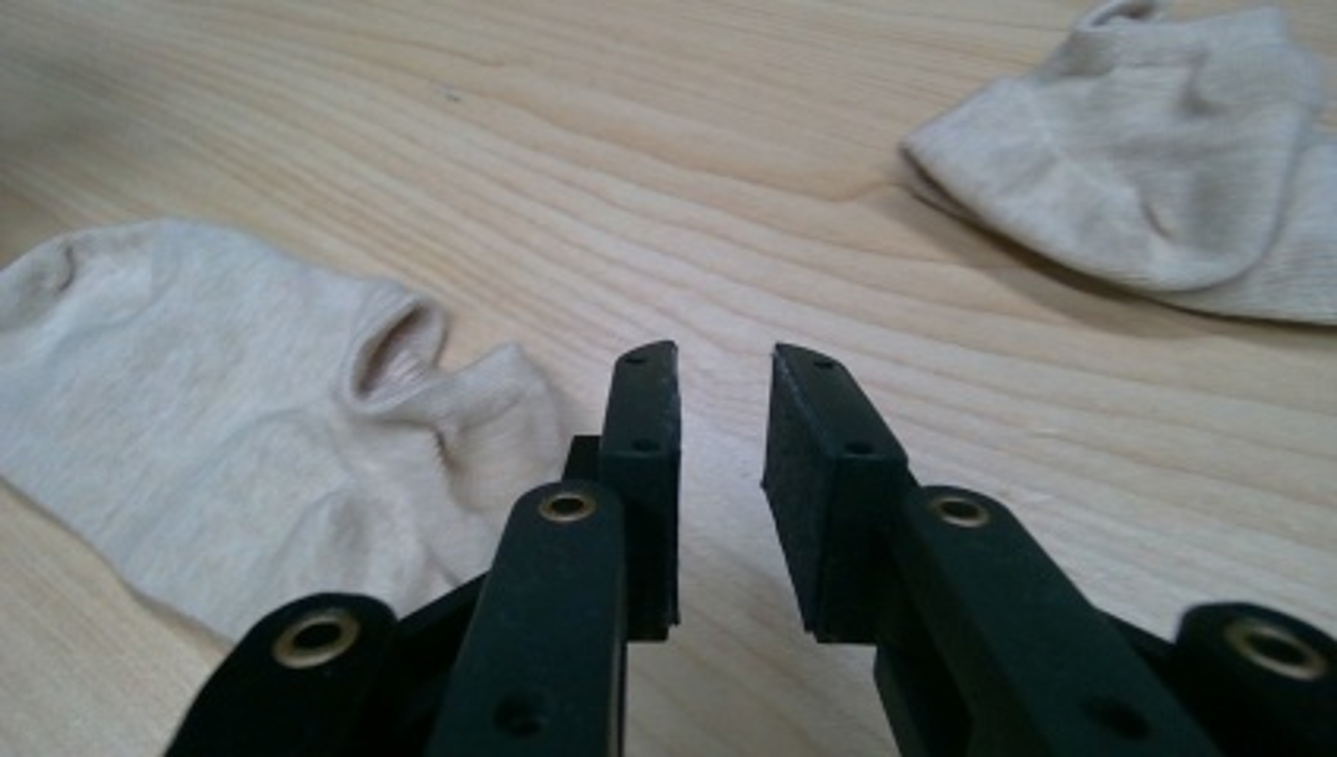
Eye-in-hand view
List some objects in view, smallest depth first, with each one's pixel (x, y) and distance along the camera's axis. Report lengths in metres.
- beige sock: [1190, 165], 0.143 m
- beige sock: [241, 427], 0.157 m

